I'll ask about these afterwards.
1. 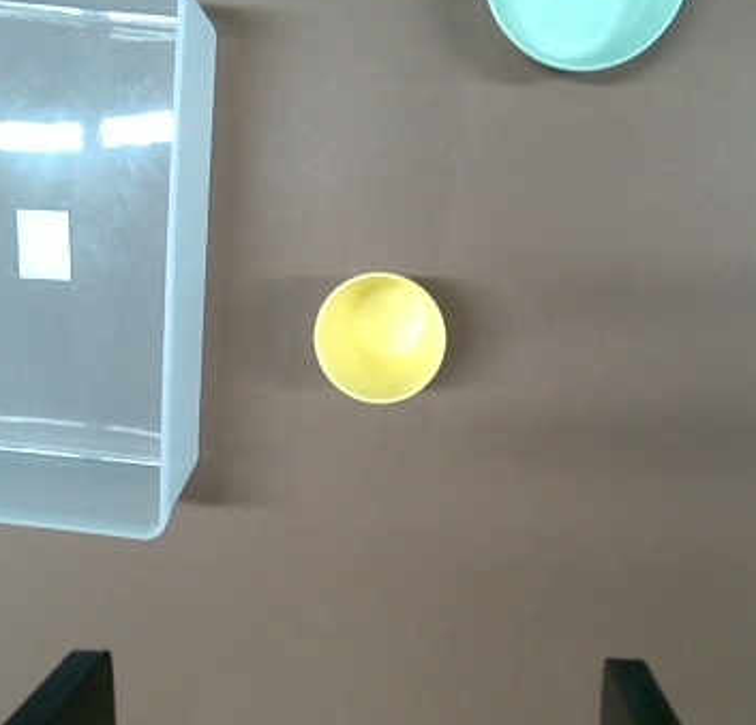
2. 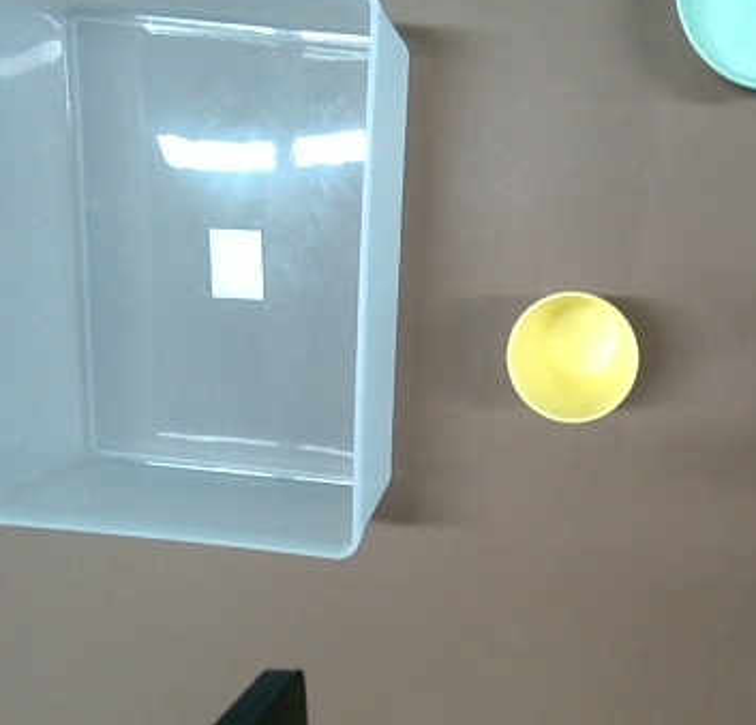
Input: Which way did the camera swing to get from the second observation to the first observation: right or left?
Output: Right
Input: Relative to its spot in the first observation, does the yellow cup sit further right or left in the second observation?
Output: Right
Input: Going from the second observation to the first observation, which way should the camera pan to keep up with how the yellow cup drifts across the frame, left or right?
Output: Left
